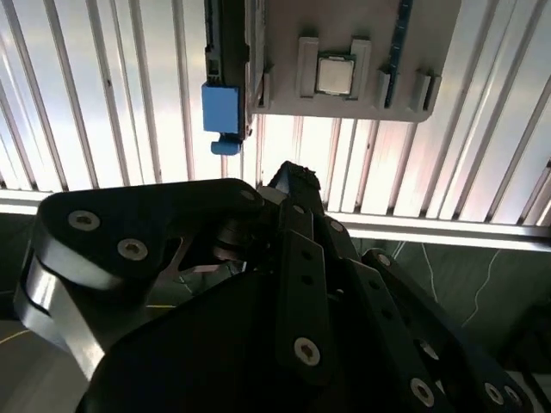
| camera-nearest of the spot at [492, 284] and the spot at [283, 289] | spot at [283, 289] |
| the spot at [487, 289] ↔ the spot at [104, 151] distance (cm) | 175.8 |
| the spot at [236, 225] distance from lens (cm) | 10.8 |
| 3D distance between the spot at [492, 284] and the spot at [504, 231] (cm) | 140.9 |
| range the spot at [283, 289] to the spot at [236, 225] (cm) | 3.6 |
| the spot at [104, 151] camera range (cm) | 39.0 |
